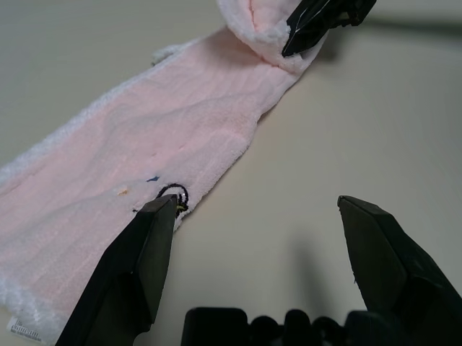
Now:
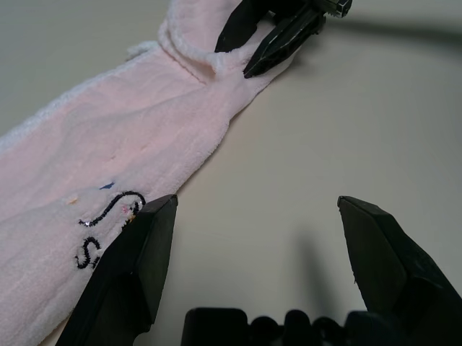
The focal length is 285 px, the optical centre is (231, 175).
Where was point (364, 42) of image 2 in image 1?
[389, 40]
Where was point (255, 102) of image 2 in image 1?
[281, 102]
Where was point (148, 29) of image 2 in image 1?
[173, 33]
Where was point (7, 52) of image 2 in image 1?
[44, 58]
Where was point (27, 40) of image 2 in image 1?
[61, 46]
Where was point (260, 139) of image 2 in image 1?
[287, 138]
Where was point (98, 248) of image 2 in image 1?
hidden
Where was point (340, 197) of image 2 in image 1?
on the gripper
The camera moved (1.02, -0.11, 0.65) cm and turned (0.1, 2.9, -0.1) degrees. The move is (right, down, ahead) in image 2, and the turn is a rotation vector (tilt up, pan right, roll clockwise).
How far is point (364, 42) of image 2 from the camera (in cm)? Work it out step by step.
In image 1: (389, 40)
Lens distortion: small
With the camera's turn undone = (389, 40) rotated by (-0.1, -2.9, 0.1) degrees = (371, 44)
Disparity in x = 371 - 364 = 7 px, too small to triangulate
Depth by eye ~ 30.4 cm
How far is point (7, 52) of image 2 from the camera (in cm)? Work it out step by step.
In image 1: (44, 58)
Lens distortion: small
With the camera's turn undone = (44, 58) rotated by (-0.1, -2.9, 0.1) degrees = (23, 54)
Disparity in x = 23 - 7 = 16 px
Pixels from centre = 23 - 231 = -208 px
Depth = (focal length * move right - pixels from centre * move ahead) / disparity = (285 * 1.02 - (-208) * 0.65) / 16 = (290.7 - (-135.2)) / 16 = 425.9 / 16 = 26.6 cm
